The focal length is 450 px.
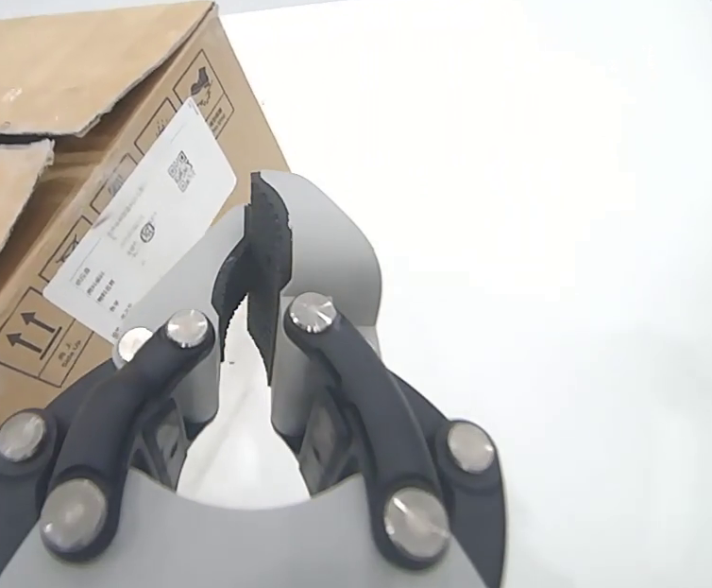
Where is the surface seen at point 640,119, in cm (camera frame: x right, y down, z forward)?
(19.4, -11.8, 32.6)

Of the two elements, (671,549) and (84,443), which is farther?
(671,549)

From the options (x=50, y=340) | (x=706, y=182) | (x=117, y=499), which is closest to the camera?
(x=117, y=499)

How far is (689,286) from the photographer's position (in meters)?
0.278

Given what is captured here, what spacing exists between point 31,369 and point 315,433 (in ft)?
0.550

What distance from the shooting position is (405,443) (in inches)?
2.90

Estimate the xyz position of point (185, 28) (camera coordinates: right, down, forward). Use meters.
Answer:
(-0.088, -0.138, 0.207)

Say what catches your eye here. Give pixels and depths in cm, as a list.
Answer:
- white label [149, 219]: 22.5 cm

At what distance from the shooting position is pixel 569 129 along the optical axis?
33.4 cm

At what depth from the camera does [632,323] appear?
276 mm

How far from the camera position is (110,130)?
7.50 inches

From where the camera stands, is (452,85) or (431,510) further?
(452,85)

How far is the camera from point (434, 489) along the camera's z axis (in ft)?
0.231

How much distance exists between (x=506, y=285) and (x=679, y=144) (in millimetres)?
151

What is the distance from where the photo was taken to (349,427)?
79 mm

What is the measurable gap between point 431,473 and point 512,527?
0.670 feet

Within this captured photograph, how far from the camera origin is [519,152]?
0.333 m
